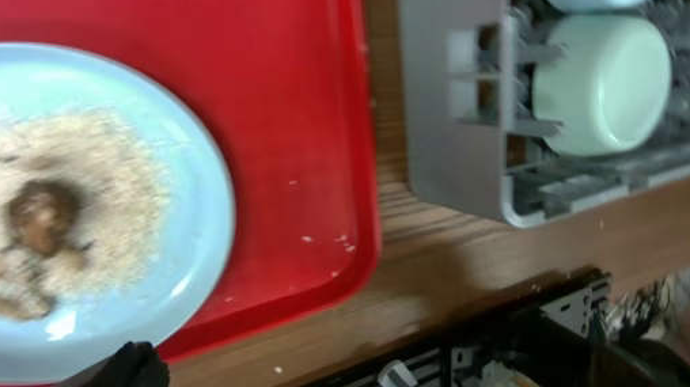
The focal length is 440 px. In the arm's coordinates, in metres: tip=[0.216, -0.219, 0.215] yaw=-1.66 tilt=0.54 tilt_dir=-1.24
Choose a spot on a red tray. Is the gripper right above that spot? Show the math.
Red tray: at (242, 33)
Where the gripper would land: (212, 188)
Gap right in the picture ≈ 0.026 m
Gap up in the picture ≈ 0.096 m
Picture right, in the arm's axes = (cos(yaw), sin(yaw)) = (cos(-1.66), sin(-1.66)) = (-0.089, -0.996)
Picture up, in the arm's axes = (-sin(yaw), cos(yaw)) = (0.996, -0.089)
Move = gap right × picture right + gap up × picture up = 0.026 × (-0.089, -0.996) + 0.096 × (0.996, -0.089) = (0.093, -0.034) m
Target = tip + move = (0.216, -0.219) + (0.093, -0.034) = (0.309, -0.253) m
Distance to move = √(0.093² + (-0.034)²) = 0.099 m
Lined up (within 0.02 m)? 0.099 ≥ 0.02, so no
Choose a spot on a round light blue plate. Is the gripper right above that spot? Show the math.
Round light blue plate: at (21, 79)
Where the gripper would land: (212, 188)
Gap right in the picture ≈ -0.089 m
Gap up in the picture ≈ 0.064 m
Picture right, in the arm's axes = (cos(yaw), sin(yaw)) = (cos(-1.66), sin(-1.66)) = (-0.089, -0.996)
Picture up, in the arm's axes = (-sin(yaw), cos(yaw)) = (0.996, -0.089)
Move = gap right × picture right + gap up × picture up = -0.089 × (-0.089, -0.996) + 0.064 × (0.996, -0.089) = (0.072, 0.083) m
Target = tip + move = (0.216, -0.219) + (0.072, 0.083) = (0.288, -0.136) m
Distance to move = √(0.072² + 0.083²) = 0.110 m
Lined up (within 0.02 m)? 0.110 ≥ 0.02, so no
